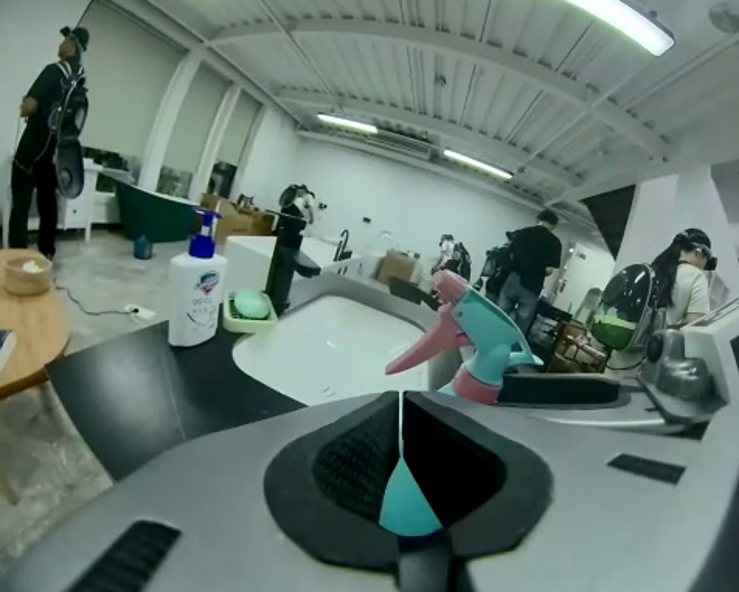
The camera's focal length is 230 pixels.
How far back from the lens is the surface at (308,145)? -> 4580 millimeters
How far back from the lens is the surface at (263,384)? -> 270 millimeters
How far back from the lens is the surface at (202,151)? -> 3061 millimeters
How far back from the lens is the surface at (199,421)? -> 189 millimeters
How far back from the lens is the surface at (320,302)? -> 593 millimeters
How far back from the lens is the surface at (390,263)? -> 4461 millimeters
